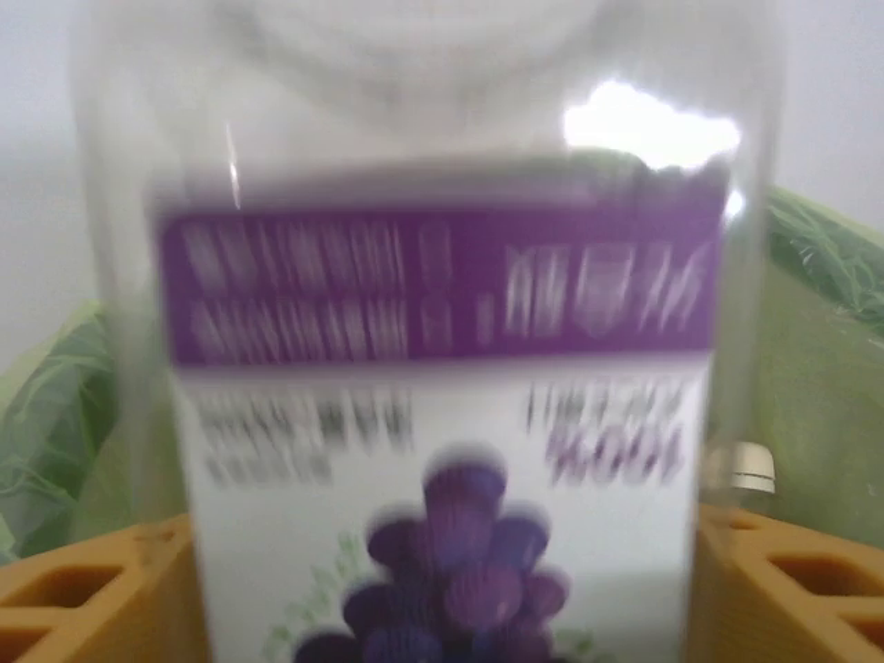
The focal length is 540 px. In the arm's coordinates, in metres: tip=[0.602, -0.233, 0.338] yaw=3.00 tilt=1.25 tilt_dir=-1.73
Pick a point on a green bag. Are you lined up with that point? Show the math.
Green bag: pixel (815, 346)
Spot straight below the gripper: (441, 524)
Gap right in the picture ~ 0.124 m
Gap up in the picture ~ 0.078 m
Picture right, in the arm's axes = (cos(yaw), sin(yaw)) = (cos(3.00), sin(3.00)) = (-0.990, 0.141)
Picture up, in the arm's axes = (-sin(yaw), cos(yaw)) = (-0.141, -0.990)
Move = gap right * picture right + gap up * picture up = 0.124 * (-0.990, 0.141) + 0.078 * (-0.141, -0.990) = (-0.134, -0.060) m
New position = tip + move = (0.602, -0.233) + (-0.134, -0.060) = (0.468, -0.293) m
Distance to move = sqrt((-0.134)**2 + (-0.060)**2) = 0.147 m
Lined up (within 0.02 m)? 0.147 >= 0.02, so no
